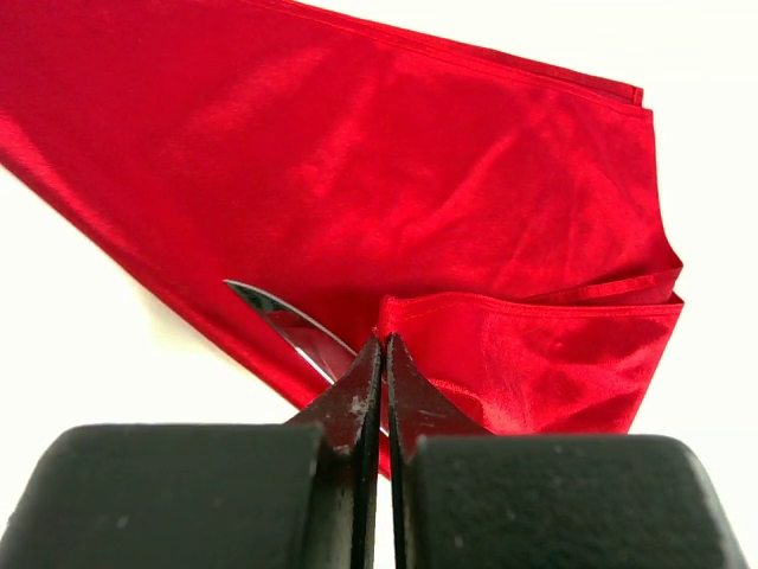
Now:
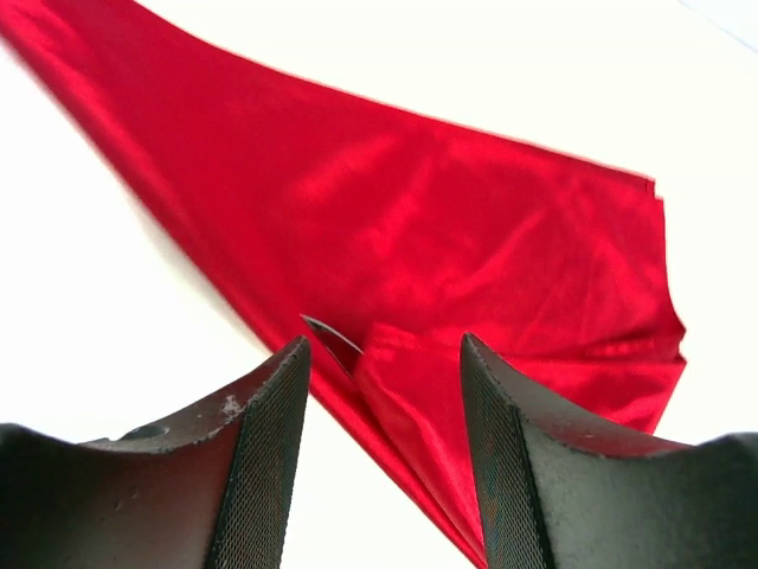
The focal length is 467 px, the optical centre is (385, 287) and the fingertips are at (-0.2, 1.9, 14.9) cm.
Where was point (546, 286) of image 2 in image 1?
[523, 219]
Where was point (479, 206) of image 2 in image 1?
[438, 130]
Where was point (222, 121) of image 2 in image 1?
[82, 31]
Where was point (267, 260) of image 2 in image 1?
[169, 210]
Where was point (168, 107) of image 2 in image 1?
out of view
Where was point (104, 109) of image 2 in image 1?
out of view
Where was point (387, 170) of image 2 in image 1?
[319, 89]
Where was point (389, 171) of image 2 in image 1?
[321, 90]
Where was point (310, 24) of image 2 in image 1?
out of view
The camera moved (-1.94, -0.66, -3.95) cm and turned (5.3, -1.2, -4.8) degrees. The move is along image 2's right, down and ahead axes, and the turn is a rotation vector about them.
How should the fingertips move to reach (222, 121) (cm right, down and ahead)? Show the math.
Match in image 1: (82, 31)
Lens distortion: small
With the camera's turn undone = (82, 31) rotated by (-5.3, 1.2, 4.8) degrees = (129, 65)
Disparity in x = 129 - 222 = -93 px
Pixels from centre = 129 - 385 = -256 px
Depth = (focal length * move right - pixels from centre * move ahead) / disparity = (467 * (-1.94) - (-256) * (-3.95)) / (-93) = (-905.98 - 1011.2) / (-93) = -1917.18 / (-93) = 20.6 cm
Right of the camera = (x - centre x) * depth / focal length = (222 - 385) * 20.6 / 467 = -7.2 cm
Down from the camera = (y - centre y) * depth / focal length = (121 - 287) * 20.6 / 467 = -7.3 cm
From the fingertips = (right, down, depth) - fingertips = (-7.2, -7.3, 20.6) - (-0.2, 1.9, 14.9) = (-7.0, -9.2, 5.7) cm
Between the fingers? no
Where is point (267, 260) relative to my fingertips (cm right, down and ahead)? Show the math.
Match in image 1: (169, 210)
Lens distortion: small
With the camera's turn undone = (169, 210) rotated by (-5.3, 1.2, 4.8) degrees = (189, 237)
Disparity in x = 189 - 267 = -78 px
Pixels from centre = 189 - 385 = -196 px
Depth = (focal length * move right - pixels from centre * move ahead) / disparity = (467 * (-1.94) - (-196) * (-3.95)) / (-78) = (-905.98 - 774.2) / (-78) = -1680.18 / (-78) = 21.5 cm
Right of the camera = (x - centre x) * depth / focal length = (267 - 385) * 21.5 / 467 = -5.4 cm
Down from the camera = (y - centre y) * depth / focal length = (260 - 287) * 21.5 / 467 = -1.2 cm
From the fingertips = (right, down, depth) - fingertips = (-5.4, -1.2, 21.5) - (-0.2, 1.9, 14.9) = (-5.2, -3.1, 6.6) cm
Between the fingers? no
